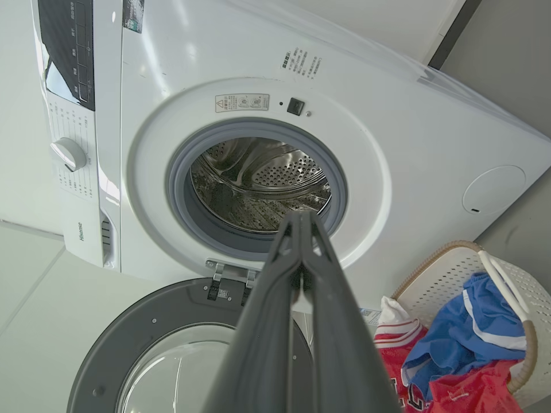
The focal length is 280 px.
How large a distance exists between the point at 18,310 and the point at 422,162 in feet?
4.963

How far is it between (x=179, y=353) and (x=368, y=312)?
479 mm

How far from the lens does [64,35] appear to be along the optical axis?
378 millimetres

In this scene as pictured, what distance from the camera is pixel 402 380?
499 millimetres

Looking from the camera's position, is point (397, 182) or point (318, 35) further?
point (397, 182)

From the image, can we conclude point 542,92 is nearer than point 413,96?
No

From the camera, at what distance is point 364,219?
55.9 centimetres

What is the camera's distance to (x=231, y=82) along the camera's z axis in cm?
40.7

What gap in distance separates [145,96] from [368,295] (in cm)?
63.0

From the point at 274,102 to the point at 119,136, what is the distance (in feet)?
0.809

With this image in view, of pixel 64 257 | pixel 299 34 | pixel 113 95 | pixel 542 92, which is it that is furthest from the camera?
pixel 64 257

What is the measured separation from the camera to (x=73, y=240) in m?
0.635

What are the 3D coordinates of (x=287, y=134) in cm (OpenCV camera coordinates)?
(1.8, -11.6, 45.6)

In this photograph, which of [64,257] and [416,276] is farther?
[64,257]

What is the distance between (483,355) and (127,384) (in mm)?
636

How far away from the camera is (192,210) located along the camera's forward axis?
1.972 ft

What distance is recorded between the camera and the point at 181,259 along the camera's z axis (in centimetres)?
65.5

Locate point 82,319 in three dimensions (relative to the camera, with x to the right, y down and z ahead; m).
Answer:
(-0.788, 0.460, 1.197)

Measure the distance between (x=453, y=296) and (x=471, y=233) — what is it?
0.450 feet

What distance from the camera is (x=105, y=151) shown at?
48.0 centimetres

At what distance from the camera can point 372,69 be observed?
0.369 meters

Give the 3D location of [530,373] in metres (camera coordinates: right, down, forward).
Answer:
(0.307, 0.203, 0.310)

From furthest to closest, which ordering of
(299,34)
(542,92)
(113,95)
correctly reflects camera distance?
(542,92) > (113,95) > (299,34)
